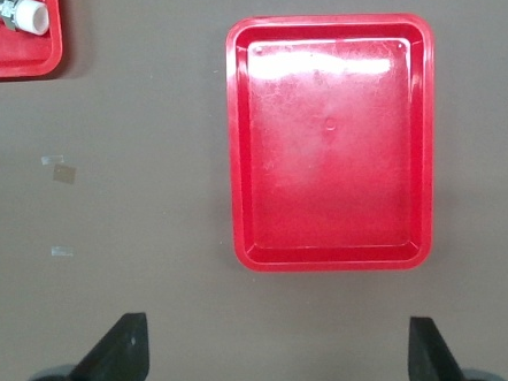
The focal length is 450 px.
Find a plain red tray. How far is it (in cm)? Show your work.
Pixel: (330, 96)
Opposite edges: (329, 16), (329, 269)
Span in the image = 269 - 16 = 253 px
Physical span ≈ 32.8 cm
Distance = focal length · physical span / span in the image = 450 · 32.8 / 253 = 58.3 cm
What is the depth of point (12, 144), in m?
0.614
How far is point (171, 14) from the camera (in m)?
0.589
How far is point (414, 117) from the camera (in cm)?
59.3
